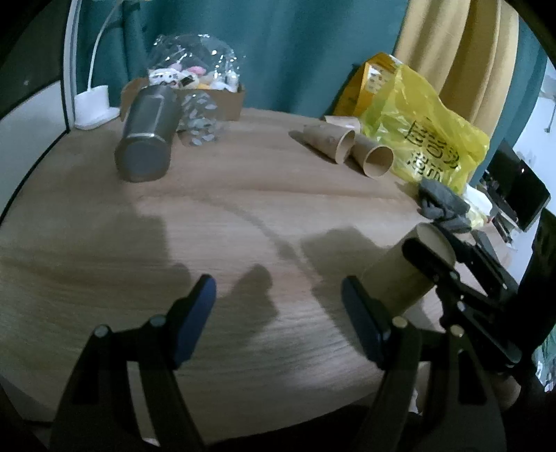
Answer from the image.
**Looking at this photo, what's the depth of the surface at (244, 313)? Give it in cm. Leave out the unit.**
15.5

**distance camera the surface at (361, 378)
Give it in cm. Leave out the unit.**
13.3

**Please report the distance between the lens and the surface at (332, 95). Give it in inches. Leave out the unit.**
19.3

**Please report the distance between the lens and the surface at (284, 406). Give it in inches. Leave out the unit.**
4.3

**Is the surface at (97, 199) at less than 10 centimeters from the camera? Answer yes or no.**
no

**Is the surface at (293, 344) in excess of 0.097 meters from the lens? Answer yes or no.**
yes

